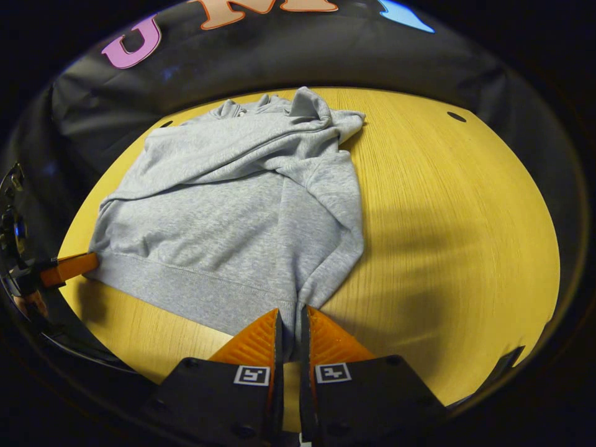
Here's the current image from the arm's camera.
The spot at (301, 203) sits 19.5 cm from the camera.
Seen from the camera, the table at (449, 236) lies at a depth of 16.4 cm.
The spot at (423, 128) lies at roughly 27.9 cm from the camera.
